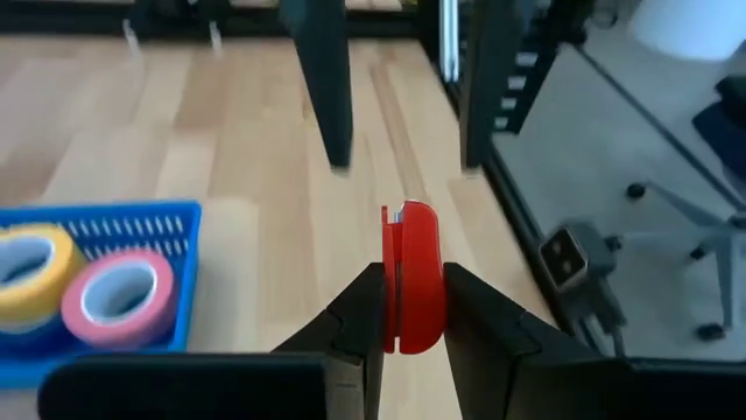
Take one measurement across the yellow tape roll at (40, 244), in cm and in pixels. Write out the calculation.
Real size: about 6.2 cm
Opposite edges: (43, 224), (43, 316)
Size in pixels = 316 - 224 = 92 px
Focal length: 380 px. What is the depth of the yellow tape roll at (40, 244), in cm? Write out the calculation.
Depth = focal length * real size / size in pixels = 380 * 6.2 / 92 = 25.6 cm
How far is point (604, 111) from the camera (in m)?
2.125
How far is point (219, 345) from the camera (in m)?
0.269
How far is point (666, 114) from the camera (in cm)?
217.4
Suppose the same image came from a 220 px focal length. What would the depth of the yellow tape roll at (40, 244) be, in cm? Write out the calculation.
Depth = focal length * real size / size in pixels = 220 * 6.2 / 92 = 14.8 cm
